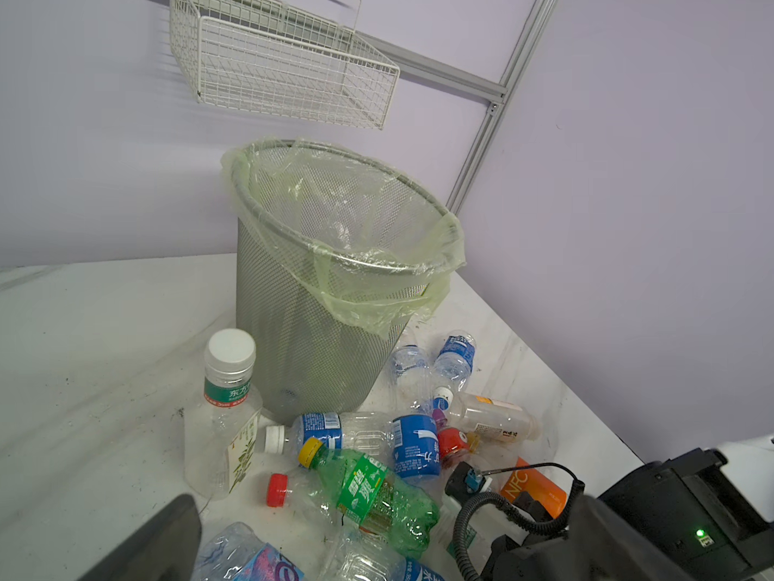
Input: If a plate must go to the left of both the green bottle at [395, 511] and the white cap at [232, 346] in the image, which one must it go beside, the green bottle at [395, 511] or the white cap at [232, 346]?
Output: The white cap.
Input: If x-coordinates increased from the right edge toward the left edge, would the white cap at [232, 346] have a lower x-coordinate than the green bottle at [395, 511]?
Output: No.
